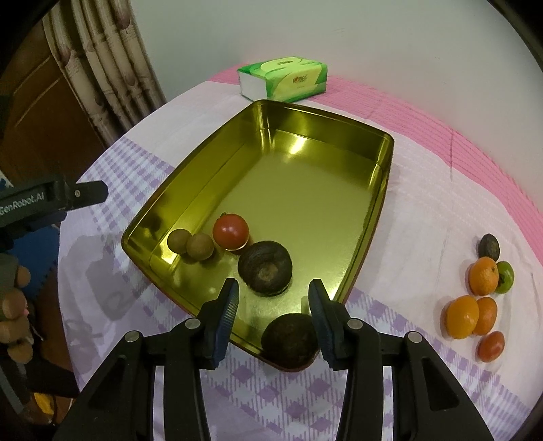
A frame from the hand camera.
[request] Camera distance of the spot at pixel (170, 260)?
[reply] About 18.5 cm from the camera.
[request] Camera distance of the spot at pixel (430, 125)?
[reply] About 26.9 cm from the camera.
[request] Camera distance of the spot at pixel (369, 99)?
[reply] About 31.1 cm from the camera.
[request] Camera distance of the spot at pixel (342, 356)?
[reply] About 6.1 cm from the camera.
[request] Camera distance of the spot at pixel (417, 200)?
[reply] About 19.5 cm from the camera.
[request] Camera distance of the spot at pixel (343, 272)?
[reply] About 16.7 cm from the camera.
